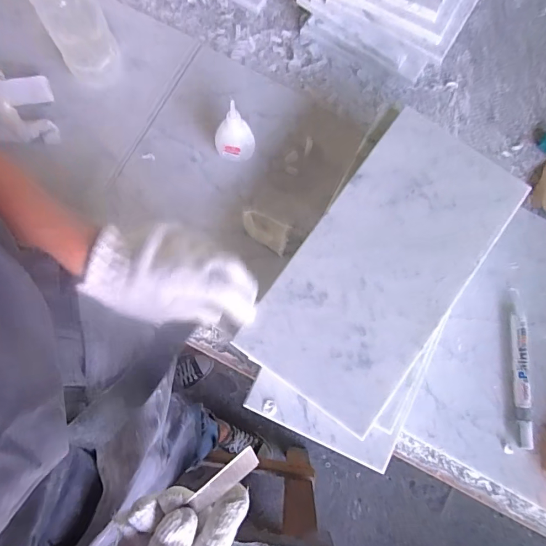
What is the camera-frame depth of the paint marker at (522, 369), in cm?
46.3
